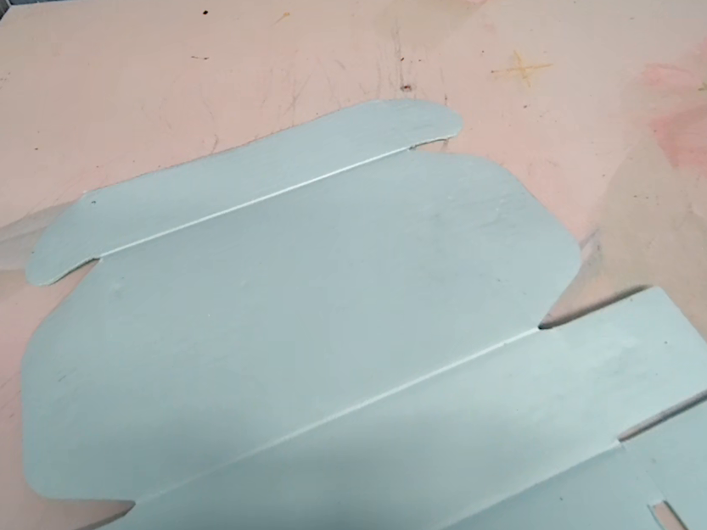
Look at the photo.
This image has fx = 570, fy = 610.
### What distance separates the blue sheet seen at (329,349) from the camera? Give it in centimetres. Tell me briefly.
Its depth is about 21 cm.

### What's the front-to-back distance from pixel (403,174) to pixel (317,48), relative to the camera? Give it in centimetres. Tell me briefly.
I'd say 7 cm.

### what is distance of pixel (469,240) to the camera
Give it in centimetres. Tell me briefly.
The depth is 24 cm.

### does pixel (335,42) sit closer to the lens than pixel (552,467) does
no

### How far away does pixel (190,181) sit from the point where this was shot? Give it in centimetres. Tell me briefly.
27 cm from the camera.

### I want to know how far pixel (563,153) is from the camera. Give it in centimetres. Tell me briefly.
It's roughly 26 cm from the lens.

